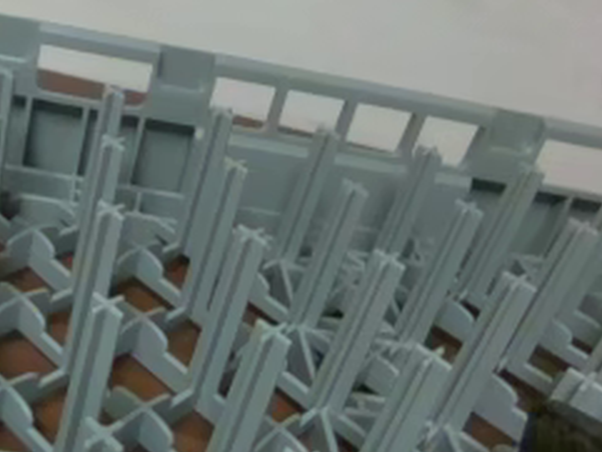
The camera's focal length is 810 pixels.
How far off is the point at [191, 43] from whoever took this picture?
From the lens, the point at [191, 43] is about 588 mm away.

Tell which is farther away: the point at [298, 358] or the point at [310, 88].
As for the point at [298, 358] and the point at [310, 88], the farther away is the point at [310, 88].

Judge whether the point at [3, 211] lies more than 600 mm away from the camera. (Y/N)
N

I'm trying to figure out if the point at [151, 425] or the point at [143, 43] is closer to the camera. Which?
Comparing how far the point at [151, 425] and the point at [143, 43] are from the camera, the nearer is the point at [151, 425].

